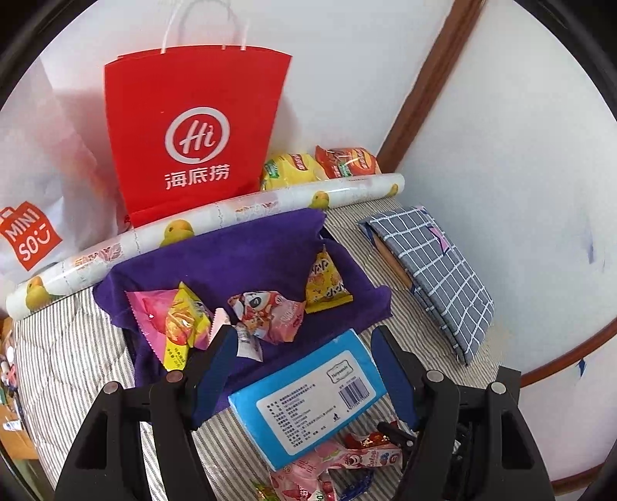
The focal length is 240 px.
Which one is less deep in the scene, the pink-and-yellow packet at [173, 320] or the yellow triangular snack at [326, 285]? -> pink-and-yellow packet
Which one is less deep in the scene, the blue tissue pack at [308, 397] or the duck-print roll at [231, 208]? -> blue tissue pack
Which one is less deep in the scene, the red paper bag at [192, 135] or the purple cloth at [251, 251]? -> red paper bag
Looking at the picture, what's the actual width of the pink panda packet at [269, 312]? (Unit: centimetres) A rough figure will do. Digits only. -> 6
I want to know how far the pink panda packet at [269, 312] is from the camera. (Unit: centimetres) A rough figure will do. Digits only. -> 27
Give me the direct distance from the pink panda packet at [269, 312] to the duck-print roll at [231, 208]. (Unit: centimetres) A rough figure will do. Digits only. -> 16
